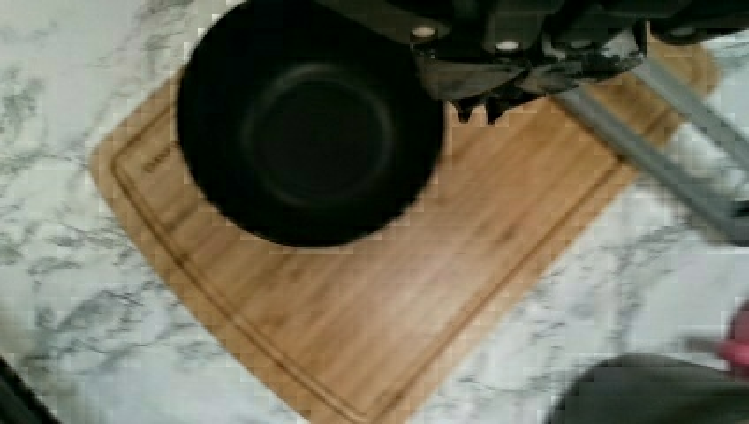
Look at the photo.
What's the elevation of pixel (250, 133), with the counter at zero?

~3 centimeters

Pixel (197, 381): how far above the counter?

~0 centimeters

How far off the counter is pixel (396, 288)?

~2 centimeters

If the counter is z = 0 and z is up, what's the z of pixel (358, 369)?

~2 centimeters

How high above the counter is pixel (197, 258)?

~2 centimeters

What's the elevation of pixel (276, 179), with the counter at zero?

~2 centimeters

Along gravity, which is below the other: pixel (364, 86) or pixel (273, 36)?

pixel (364, 86)

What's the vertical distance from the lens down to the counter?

~41 centimeters

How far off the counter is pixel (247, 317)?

~2 centimeters

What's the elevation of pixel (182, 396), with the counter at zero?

~0 centimeters

